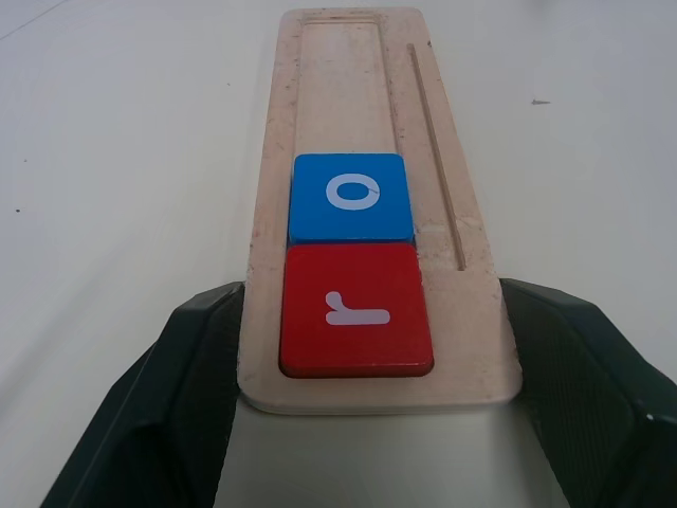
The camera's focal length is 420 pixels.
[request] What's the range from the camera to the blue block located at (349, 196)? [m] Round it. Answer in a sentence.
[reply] The distance between the lens and the blue block located at (349, 196) is 0.11 m.
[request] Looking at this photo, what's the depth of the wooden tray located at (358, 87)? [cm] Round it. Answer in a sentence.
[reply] The camera is separated from the wooden tray located at (358, 87) by 15 cm.
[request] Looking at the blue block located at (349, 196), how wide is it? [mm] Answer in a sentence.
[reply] To grasp the blue block located at (349, 196), the gripper must open about 31 mm.
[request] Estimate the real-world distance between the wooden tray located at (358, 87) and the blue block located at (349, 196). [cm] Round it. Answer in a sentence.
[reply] The blue block located at (349, 196) lies at a distance from the wooden tray located at (358, 87) of about 6 cm.
